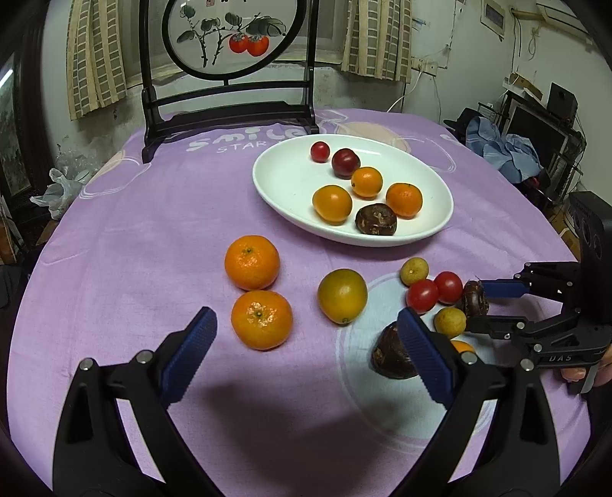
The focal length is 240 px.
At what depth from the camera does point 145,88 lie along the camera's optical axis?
310mm

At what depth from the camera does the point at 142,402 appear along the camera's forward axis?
0.043 meters

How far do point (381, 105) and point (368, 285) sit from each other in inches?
46.37

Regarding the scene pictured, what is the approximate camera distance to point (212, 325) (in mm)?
107

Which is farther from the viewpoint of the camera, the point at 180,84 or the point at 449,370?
the point at 180,84

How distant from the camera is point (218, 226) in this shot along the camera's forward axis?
0.242 m

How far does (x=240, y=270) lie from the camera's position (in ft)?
0.561

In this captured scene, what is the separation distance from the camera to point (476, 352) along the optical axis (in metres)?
0.151

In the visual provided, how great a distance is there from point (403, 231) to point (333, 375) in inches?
6.64

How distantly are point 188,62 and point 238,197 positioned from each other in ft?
1.172

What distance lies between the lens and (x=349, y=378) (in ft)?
0.473

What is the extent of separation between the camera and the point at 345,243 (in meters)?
0.213

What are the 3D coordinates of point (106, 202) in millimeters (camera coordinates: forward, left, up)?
(253, 298, 60)

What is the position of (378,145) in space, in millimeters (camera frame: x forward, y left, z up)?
(357, -122, 164)

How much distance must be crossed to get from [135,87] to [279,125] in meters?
0.904

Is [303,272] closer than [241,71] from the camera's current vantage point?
Yes

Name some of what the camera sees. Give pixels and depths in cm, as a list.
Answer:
- yellow-green citrus [342, 296]: 15.9 cm
- dark wooden screen stand [226, 115]: 41.8 cm

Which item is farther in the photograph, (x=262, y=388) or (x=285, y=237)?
(x=285, y=237)
